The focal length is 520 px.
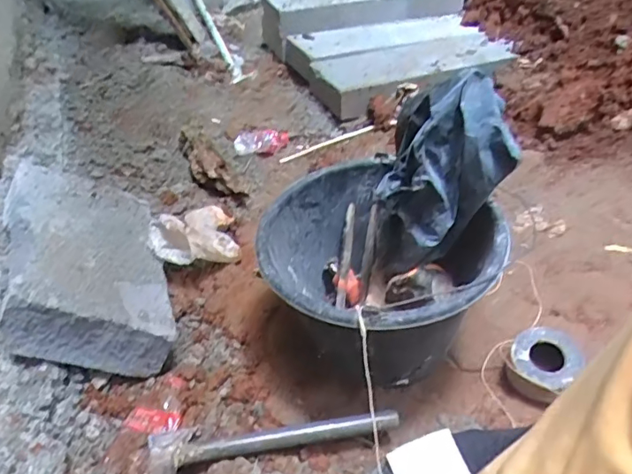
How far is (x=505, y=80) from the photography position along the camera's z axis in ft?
4.154

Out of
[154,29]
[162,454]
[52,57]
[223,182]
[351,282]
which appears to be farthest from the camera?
[154,29]

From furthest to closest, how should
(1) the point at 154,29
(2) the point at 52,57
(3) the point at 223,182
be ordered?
(1) the point at 154,29 > (2) the point at 52,57 > (3) the point at 223,182

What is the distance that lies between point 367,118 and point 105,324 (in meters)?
0.766

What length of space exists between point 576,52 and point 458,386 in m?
0.910

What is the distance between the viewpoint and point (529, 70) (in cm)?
124.5

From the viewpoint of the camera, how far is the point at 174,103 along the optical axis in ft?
4.299

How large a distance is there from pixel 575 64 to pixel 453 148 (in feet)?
2.620

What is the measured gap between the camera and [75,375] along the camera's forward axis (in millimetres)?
649

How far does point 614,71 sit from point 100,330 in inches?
41.82

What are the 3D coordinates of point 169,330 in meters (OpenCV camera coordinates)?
(-0.189, 0.120, 0.670)

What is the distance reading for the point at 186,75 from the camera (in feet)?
4.783

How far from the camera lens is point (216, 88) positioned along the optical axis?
4.719 ft

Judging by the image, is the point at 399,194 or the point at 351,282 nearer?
the point at 399,194

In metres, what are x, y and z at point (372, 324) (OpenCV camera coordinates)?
(0.055, 0.085, 0.505)

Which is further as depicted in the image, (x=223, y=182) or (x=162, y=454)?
(x=223, y=182)

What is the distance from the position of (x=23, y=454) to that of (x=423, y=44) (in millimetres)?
1329

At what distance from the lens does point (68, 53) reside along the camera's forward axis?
145.5 cm

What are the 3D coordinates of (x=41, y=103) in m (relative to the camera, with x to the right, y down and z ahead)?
(-0.618, -0.300, 1.172)

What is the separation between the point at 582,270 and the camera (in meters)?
0.769

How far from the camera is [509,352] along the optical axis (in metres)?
0.648

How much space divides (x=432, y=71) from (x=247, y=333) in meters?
0.854

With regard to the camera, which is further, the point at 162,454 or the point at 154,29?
the point at 154,29
